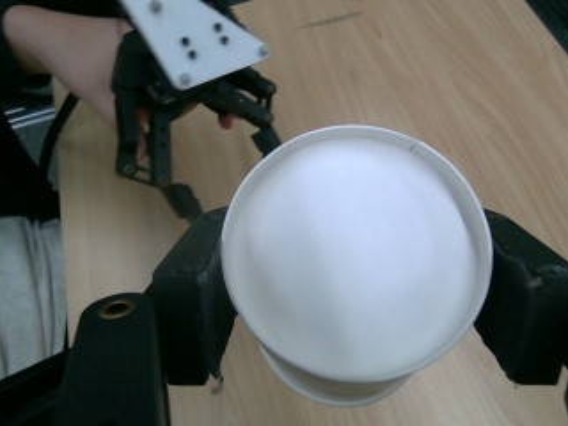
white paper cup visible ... True.
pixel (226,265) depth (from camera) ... 7.8 cm.
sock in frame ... False.
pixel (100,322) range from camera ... 6.7 cm.
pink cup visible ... False.
